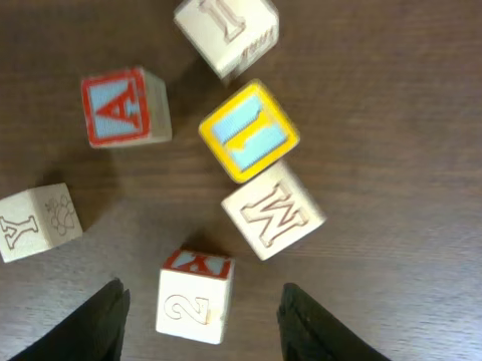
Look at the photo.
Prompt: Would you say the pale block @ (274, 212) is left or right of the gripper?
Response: right

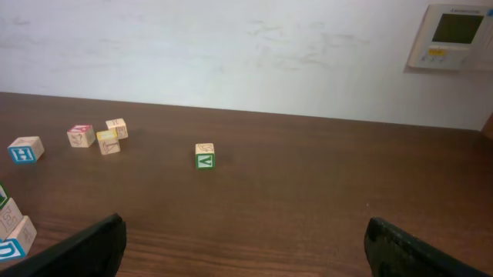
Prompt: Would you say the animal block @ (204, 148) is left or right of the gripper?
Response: left

